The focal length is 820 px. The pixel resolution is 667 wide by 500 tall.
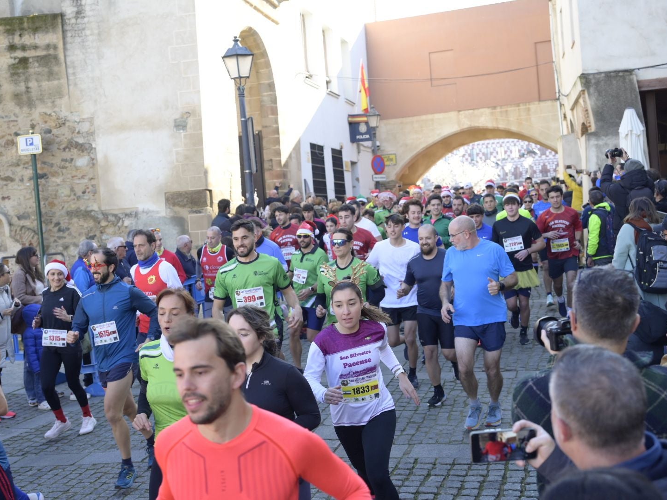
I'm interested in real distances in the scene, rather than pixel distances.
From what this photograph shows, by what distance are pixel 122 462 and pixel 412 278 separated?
135 inches

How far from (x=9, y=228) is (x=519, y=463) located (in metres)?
17.8

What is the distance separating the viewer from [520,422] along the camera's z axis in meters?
2.37

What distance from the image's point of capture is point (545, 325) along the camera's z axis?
3204 millimetres

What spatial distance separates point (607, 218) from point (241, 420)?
31.6ft

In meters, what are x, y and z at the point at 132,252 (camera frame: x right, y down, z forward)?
(-3.08, 0.03, 12.57)

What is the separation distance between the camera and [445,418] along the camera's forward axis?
25.0ft

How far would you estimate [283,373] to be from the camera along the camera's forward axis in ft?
14.8

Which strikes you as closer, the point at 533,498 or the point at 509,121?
the point at 533,498

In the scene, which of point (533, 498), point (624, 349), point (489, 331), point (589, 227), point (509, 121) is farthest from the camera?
point (509, 121)

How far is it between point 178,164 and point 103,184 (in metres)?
1.85

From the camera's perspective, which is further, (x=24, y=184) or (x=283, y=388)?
(x=24, y=184)

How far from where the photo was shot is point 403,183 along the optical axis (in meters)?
39.6

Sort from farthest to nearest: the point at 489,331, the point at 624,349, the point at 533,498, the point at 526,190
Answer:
1. the point at 526,190
2. the point at 489,331
3. the point at 533,498
4. the point at 624,349

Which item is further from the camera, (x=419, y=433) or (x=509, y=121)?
(x=509, y=121)

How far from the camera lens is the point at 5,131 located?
59.7 ft

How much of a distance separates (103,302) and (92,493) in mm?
1608

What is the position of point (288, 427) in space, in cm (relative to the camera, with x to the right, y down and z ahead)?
(-16, 61, 284)

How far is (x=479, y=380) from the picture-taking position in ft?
29.5

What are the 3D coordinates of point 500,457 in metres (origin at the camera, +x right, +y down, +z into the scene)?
(0.46, 0.57, 2.25)

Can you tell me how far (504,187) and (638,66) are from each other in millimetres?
7142

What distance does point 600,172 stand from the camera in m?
16.3

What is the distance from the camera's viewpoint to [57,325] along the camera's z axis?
8418 mm
